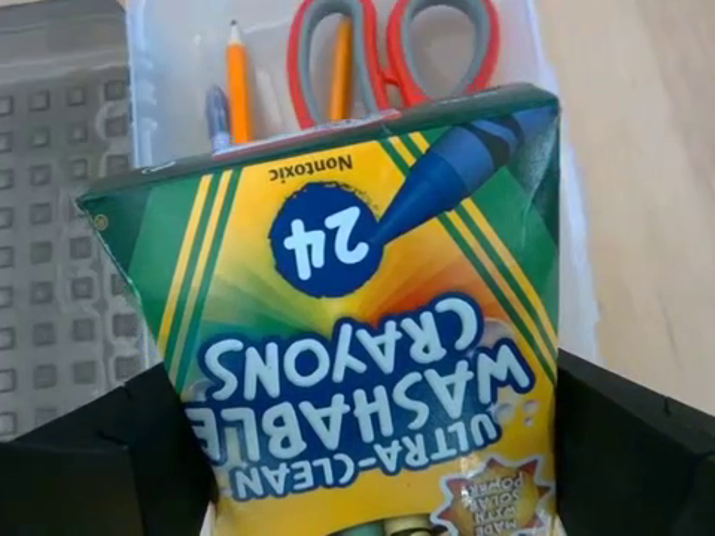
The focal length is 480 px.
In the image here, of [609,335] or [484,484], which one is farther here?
[609,335]

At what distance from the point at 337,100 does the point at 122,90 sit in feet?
0.326

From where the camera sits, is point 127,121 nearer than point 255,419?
No

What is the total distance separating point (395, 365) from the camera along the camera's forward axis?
7.5 centimetres

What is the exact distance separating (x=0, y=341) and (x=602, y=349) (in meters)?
0.236

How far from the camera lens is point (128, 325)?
188 mm

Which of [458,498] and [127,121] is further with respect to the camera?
[127,121]

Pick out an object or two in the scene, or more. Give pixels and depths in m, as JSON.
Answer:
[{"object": "green-yellow crayon box", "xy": [347, 298], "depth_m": 0.073}, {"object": "purple pen", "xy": [215, 116], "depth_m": 0.189}, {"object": "red-handled scissors", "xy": [391, 54], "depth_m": 0.167}]

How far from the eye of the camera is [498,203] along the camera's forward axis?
0.239 feet

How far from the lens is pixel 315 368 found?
2.93 inches

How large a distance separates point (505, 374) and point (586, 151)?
11.9 centimetres

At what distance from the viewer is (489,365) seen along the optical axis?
0.077m

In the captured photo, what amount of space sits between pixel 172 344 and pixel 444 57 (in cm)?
15.1

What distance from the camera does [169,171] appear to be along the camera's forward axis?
2.85 inches

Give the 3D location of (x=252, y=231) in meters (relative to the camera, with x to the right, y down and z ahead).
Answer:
(-0.016, -0.005, 0.071)

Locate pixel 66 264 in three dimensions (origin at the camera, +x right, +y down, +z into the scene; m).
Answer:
(-0.123, -0.002, 0.197)

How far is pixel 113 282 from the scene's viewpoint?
0.192m

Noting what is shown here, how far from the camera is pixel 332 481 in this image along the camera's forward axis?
0.254 ft
